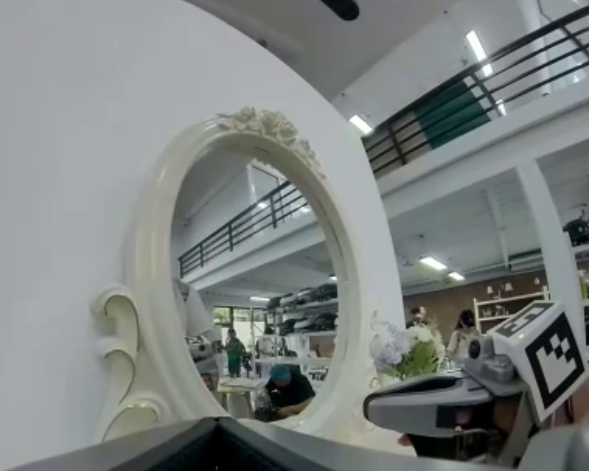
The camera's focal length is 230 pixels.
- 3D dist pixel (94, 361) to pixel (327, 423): 0.436 meters
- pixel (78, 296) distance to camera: 0.222 meters
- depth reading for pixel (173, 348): 0.219 meters
